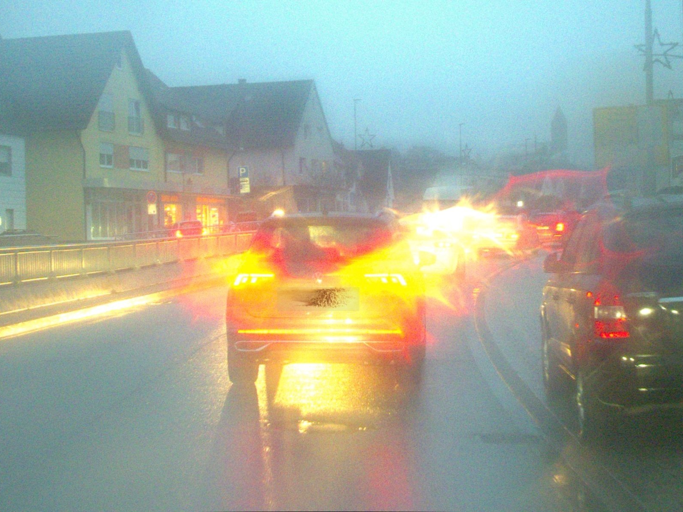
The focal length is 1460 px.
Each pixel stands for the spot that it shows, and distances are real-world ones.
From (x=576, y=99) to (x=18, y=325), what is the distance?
18.9 meters

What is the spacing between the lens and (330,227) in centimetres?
1295

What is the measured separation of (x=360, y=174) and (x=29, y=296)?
12.4 metres

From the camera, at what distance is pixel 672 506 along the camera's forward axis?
314 inches

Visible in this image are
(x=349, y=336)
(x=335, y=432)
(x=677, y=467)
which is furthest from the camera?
(x=349, y=336)

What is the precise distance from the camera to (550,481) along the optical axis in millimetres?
8883

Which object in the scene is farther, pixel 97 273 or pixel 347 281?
pixel 97 273

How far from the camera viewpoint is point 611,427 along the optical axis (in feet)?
30.6

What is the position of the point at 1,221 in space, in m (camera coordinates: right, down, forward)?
(-17.10, -1.72, 73.44)

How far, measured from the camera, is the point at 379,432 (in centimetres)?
1084

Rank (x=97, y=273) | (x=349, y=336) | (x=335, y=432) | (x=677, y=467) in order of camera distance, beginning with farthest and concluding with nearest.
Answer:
(x=97, y=273), (x=349, y=336), (x=335, y=432), (x=677, y=467)

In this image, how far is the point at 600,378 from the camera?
9151mm

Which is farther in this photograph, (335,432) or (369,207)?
(369,207)

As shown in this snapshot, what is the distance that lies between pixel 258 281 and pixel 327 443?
2.76m

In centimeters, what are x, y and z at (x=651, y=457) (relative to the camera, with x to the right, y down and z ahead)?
(198, 128, 937)

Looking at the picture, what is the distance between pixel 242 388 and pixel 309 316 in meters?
0.85

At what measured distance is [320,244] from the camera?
41.6 feet

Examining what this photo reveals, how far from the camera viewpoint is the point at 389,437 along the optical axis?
10.5m

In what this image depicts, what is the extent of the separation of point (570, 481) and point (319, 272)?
426 centimetres

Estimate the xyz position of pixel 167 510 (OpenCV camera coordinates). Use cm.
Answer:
(-93, 136, 784)

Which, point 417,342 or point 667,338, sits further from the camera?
point 417,342

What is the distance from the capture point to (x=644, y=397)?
9.11 meters

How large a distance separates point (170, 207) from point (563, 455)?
62.4 m
